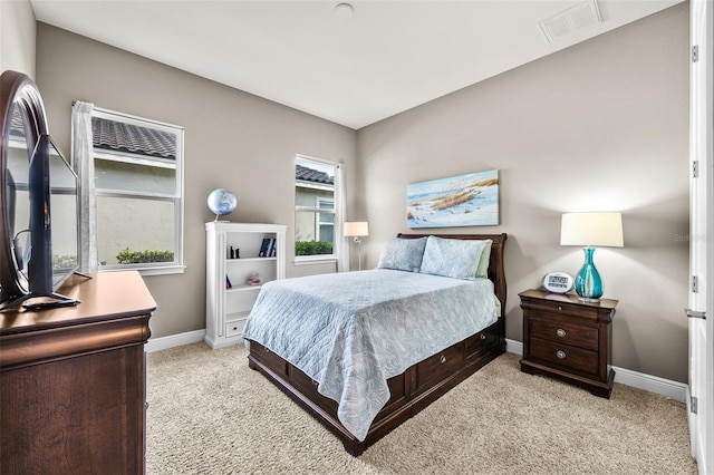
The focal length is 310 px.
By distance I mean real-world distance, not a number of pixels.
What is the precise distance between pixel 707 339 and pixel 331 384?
5.17ft

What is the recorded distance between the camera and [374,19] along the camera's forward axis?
248cm

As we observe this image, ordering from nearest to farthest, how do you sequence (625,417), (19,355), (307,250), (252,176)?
1. (19,355)
2. (625,417)
3. (252,176)
4. (307,250)

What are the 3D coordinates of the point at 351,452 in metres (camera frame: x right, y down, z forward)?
(-0.03, 1.17, 1.68)

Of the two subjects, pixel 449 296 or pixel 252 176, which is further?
pixel 252 176

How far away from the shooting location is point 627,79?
8.23ft

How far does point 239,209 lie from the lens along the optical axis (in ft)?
12.1

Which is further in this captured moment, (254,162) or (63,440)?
(254,162)

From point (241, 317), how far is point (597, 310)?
3358mm

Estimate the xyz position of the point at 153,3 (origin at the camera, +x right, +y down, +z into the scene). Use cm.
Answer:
(-155, -178, 233)

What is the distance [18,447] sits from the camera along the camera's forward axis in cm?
70

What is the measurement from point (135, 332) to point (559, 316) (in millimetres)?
2832

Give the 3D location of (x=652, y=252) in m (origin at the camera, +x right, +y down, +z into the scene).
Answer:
(2.30, 0.12, 2.39)

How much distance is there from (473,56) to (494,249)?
191 cm

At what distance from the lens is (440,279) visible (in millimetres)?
2949

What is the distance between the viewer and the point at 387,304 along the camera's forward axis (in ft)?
6.52

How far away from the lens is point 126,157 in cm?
303

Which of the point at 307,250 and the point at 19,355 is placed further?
the point at 307,250

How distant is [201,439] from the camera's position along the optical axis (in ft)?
5.90

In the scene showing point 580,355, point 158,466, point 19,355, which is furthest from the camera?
point 580,355

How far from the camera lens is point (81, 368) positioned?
2.58 ft

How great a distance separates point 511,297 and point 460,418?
1.59 metres

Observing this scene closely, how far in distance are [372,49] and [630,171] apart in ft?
8.05
